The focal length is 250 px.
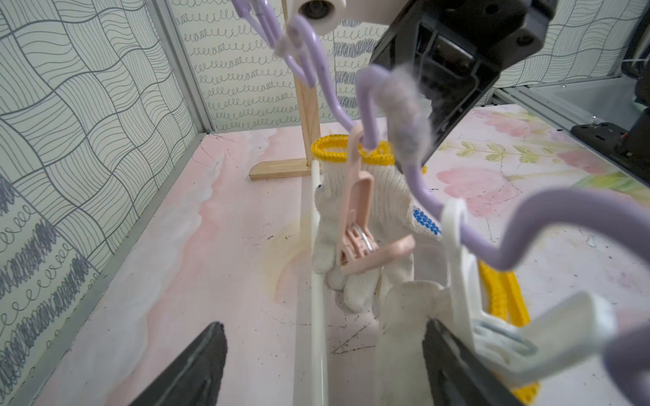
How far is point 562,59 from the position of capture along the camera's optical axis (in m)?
0.58

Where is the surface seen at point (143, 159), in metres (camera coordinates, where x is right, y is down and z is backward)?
(-0.307, -0.071, -0.426)

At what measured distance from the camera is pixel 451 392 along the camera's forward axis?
0.08 m

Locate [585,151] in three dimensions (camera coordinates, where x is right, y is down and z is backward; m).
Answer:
(0.425, -0.079, -0.409)

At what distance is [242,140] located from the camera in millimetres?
536

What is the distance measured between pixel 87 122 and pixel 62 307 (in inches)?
8.46

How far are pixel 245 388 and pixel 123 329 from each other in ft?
0.49

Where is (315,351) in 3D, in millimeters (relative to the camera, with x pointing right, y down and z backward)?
(-8, 125, -234)

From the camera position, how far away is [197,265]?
314 millimetres

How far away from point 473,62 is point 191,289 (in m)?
0.33

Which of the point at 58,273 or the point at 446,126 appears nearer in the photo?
the point at 446,126

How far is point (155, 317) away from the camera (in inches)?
10.65

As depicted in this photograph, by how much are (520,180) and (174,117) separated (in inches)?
25.18

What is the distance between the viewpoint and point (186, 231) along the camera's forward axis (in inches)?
14.00

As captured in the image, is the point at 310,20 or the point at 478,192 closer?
the point at 310,20

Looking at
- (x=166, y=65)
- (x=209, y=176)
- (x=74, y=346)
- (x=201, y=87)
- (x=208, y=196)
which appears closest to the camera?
(x=74, y=346)

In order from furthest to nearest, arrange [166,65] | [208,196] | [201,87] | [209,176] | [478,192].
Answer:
[201,87], [166,65], [209,176], [208,196], [478,192]

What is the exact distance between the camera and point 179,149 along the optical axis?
0.53 meters

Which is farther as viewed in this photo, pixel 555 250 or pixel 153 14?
pixel 153 14

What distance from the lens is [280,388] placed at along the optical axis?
0.713 ft

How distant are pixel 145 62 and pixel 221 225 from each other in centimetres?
33.6

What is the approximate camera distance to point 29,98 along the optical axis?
10.41 inches
